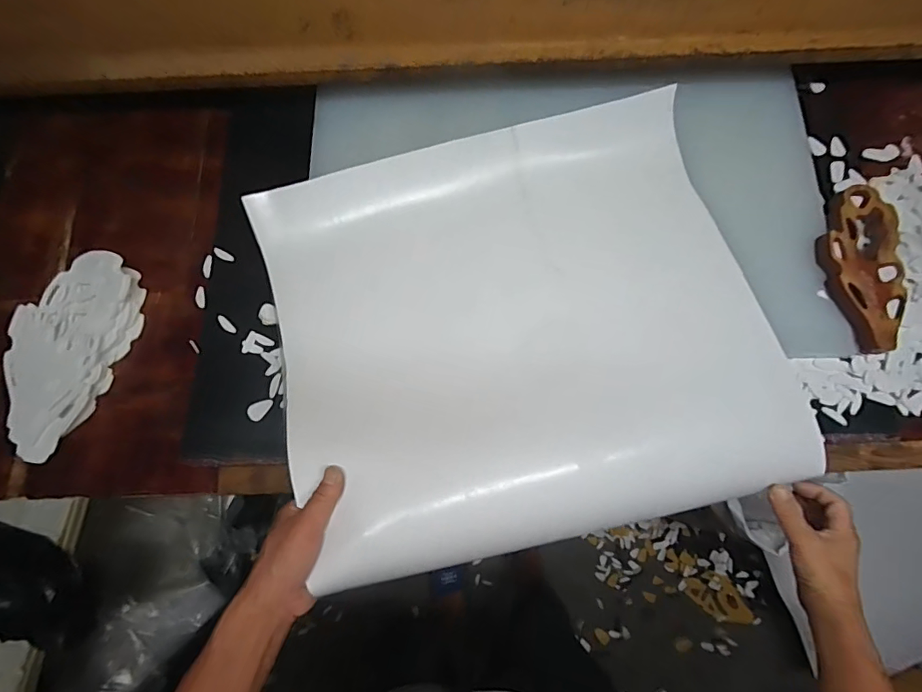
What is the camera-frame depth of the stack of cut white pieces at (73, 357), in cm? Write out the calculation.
Edges: (118, 254), (12, 443)
Actual span parallel to the image plane: about 27.8 cm
Apparent span = sqrt((118 - 12)^2 + (443 - 254)^2) = 217 px
Focal length: about 460 px
Depth = focal length * actual span / apparent span = 460 * 27.8 / 217 = 58.9 cm
